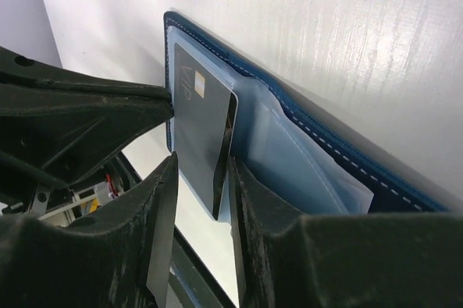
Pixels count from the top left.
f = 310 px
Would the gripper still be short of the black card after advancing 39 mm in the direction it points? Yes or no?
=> no
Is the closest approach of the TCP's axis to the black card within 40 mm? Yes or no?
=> yes
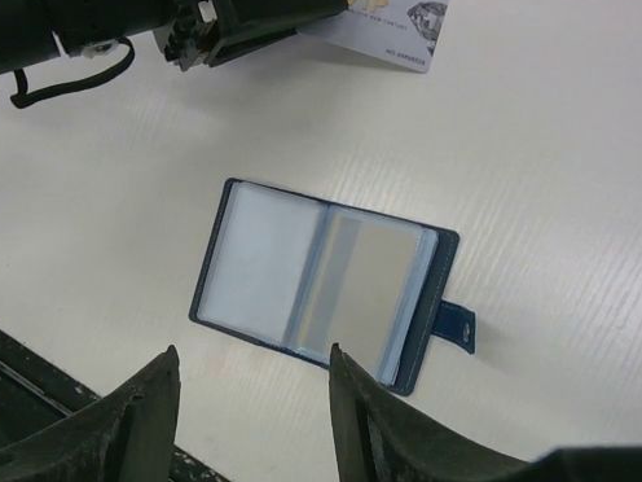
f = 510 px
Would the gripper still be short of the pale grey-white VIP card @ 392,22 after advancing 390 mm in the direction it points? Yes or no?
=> no
